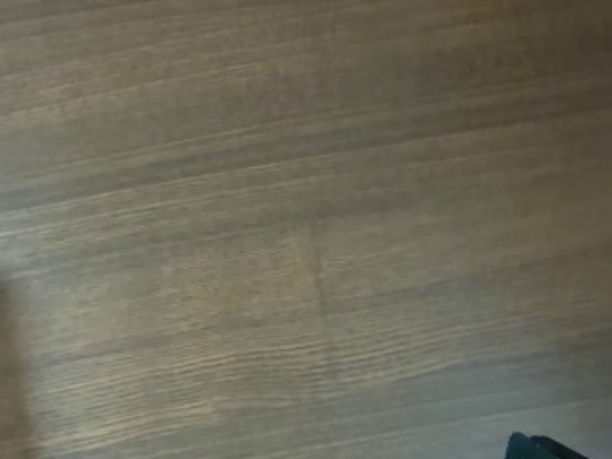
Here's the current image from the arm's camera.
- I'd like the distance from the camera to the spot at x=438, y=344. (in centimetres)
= 39.5
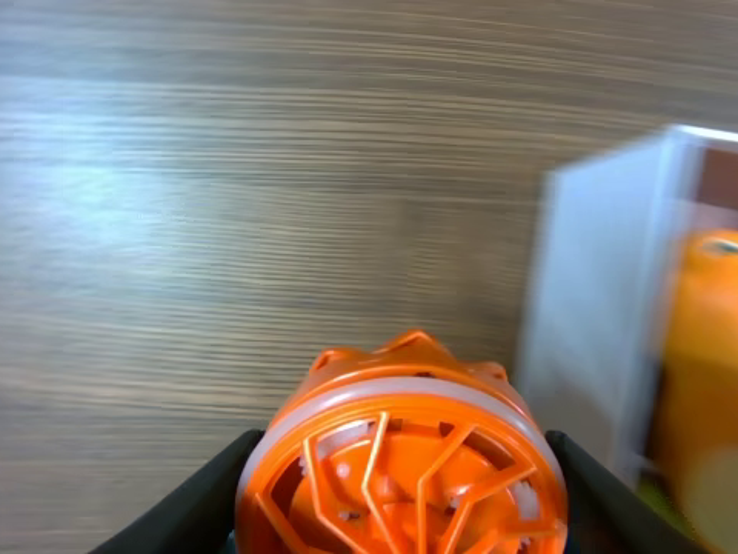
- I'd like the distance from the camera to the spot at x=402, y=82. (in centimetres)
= 21.6
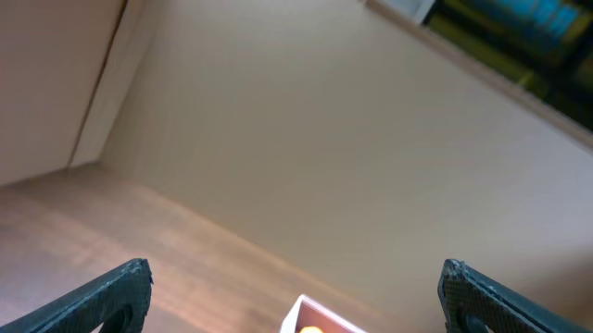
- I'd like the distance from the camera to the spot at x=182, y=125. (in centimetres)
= 87.6
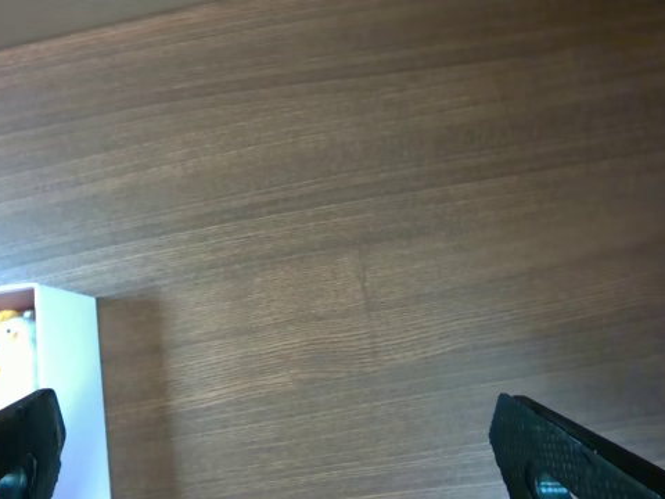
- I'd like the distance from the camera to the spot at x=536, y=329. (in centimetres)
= 39.6
